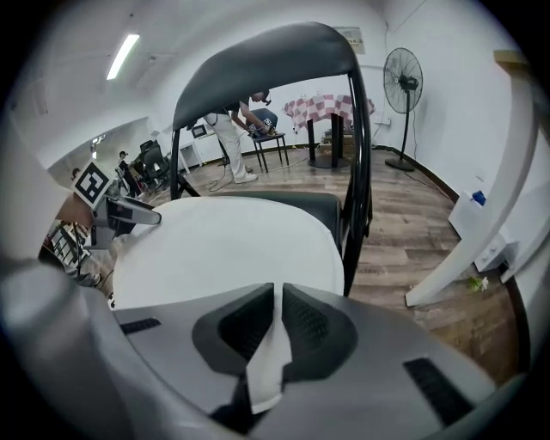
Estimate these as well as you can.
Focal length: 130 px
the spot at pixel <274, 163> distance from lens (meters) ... 1.8
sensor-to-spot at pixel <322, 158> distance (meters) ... 1.6
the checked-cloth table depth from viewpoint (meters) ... 0.8
